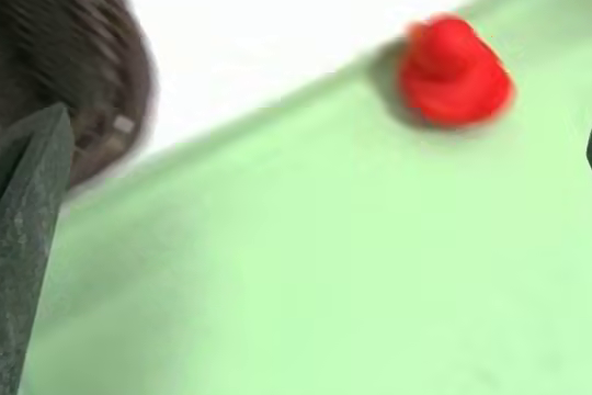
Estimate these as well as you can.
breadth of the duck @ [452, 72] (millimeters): 45
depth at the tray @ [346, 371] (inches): 11.0
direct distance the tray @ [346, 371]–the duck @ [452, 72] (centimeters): 13.1
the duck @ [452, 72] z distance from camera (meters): 0.301
